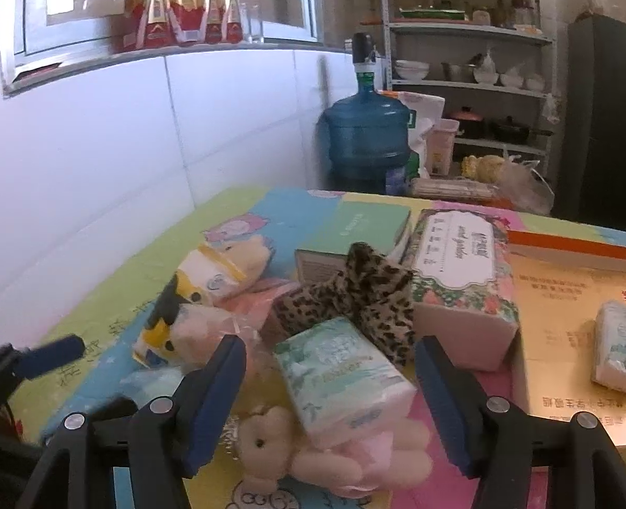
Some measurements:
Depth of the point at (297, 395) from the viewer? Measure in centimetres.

About 14.8 cm.

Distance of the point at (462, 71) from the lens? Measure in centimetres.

About 152.1 cm.

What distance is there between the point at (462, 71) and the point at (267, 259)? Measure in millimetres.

About 1897 mm.

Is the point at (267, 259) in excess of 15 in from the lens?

No.

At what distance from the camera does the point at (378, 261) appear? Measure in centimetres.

About 16.7 cm.

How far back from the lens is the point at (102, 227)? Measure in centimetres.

About 35.6 cm.

